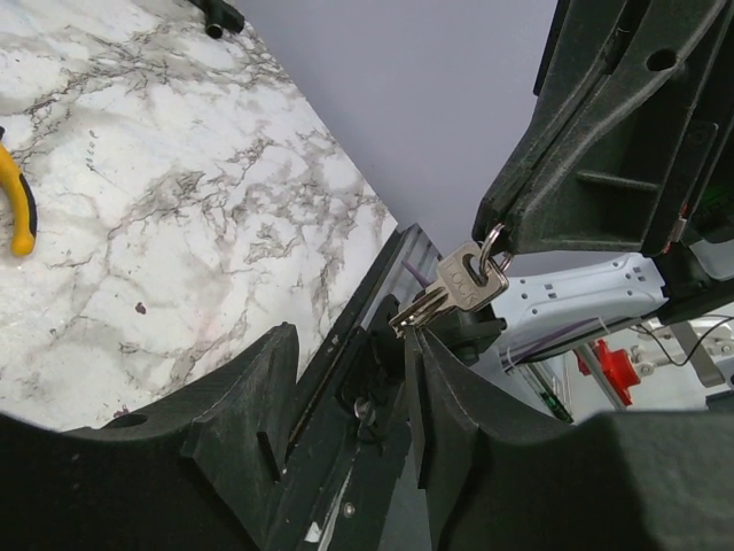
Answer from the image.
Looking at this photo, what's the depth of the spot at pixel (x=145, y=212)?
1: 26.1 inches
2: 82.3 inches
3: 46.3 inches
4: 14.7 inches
4
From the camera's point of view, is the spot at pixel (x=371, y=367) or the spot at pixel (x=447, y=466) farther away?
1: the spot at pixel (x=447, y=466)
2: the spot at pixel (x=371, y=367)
2
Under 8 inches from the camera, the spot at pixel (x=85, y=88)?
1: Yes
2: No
2
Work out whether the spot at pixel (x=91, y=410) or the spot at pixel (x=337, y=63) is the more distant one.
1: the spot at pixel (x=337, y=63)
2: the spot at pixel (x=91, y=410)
1
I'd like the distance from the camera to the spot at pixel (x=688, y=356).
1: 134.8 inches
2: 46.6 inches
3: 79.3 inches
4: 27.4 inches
4
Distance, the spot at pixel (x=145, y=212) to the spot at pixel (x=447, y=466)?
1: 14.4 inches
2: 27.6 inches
1
